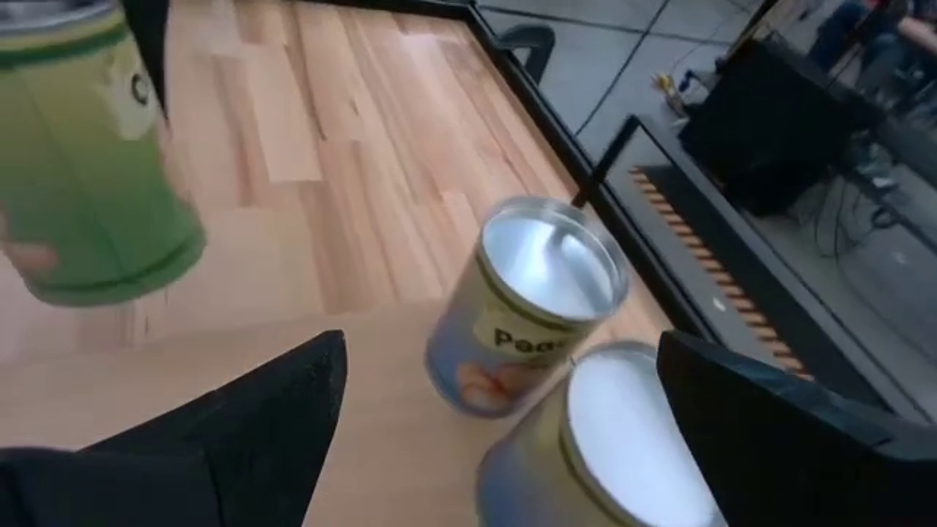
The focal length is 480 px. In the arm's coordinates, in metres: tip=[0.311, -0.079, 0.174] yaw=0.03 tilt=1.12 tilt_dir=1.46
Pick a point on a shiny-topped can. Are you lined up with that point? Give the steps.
Shiny-topped can: pixel (590, 467)
Spot straight below the gripper: (401, 513)
Gap right in the picture ≈ 0.042 m
Gap up in the picture ≈ -0.008 m (measured parallel to the ground, though from here the point appears above the landing spot)
Picture right, in the arm's axes = (cos(yaw), sin(yaw)) = (cos(0.03), sin(0.03)) = (1.000, 0.030)
Picture up, in the arm's axes = (-sin(yaw), cos(yaw)) = (-0.030, 1.000)
Move = gap right × picture right + gap up × picture up = 0.042 × (1.000, 0.030) + (-0.008) × (-0.030, 1.000) = (0.042, -0.007) m
New position = tip + move = (0.311, -0.079) + (0.042, -0.007) = (0.353, -0.086) m
Distance to move = √(0.042² + (-0.007)²) = 0.043 m
Lined up (within 0.02 m)? 0.043 ≥ 0.02, so no
